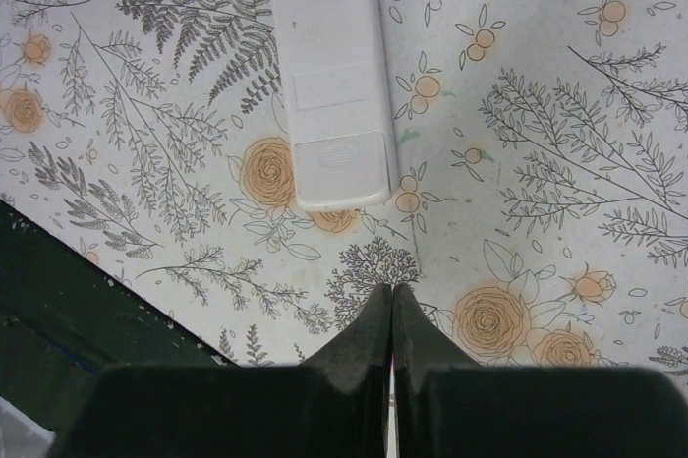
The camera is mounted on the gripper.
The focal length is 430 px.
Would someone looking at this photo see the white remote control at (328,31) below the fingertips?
nope
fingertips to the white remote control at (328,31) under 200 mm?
yep
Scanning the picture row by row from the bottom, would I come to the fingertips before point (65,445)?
nope
